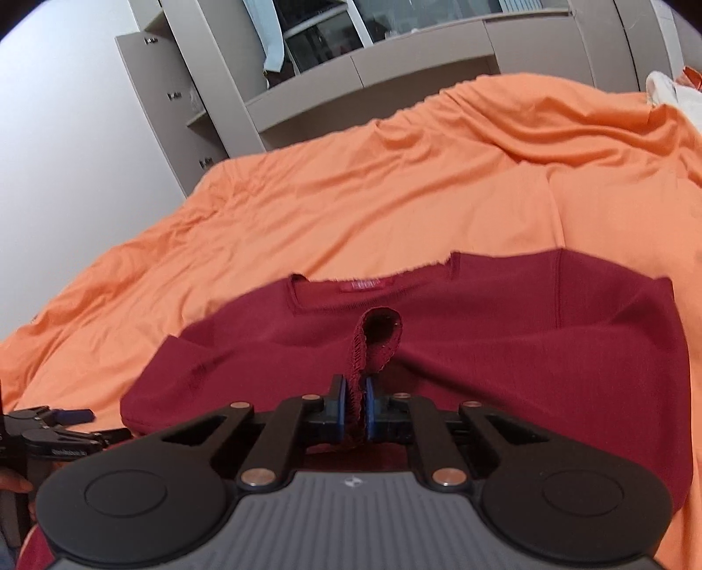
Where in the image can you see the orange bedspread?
[395, 184]

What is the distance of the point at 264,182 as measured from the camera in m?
1.040

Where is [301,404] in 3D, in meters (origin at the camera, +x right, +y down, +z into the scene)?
(-0.016, 0.029, 0.092)

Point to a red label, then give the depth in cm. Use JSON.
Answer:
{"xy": [360, 285], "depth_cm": 33.3}

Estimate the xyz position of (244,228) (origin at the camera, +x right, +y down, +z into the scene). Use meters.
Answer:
(-0.285, -0.199, 0.798)

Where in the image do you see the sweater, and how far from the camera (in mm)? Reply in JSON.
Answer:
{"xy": [526, 333], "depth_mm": 204}

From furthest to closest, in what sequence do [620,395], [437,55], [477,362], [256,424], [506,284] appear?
[437,55], [506,284], [477,362], [620,395], [256,424]

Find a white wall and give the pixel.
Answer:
(66, 153)

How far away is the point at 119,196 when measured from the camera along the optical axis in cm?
144.0

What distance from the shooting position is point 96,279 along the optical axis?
0.723 metres

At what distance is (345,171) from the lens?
728 mm

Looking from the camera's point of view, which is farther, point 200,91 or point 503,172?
point 200,91

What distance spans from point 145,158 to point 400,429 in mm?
2171

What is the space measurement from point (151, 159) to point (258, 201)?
131.9 centimetres

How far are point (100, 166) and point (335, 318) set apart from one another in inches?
75.58

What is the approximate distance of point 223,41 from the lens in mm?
1383

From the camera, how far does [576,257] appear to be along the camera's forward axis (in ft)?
0.718

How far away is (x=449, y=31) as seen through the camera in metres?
1.061

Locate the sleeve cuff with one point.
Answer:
(377,337)

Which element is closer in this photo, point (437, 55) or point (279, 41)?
point (437, 55)

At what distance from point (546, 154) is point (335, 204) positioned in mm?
408

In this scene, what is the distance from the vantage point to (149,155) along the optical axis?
1.579m
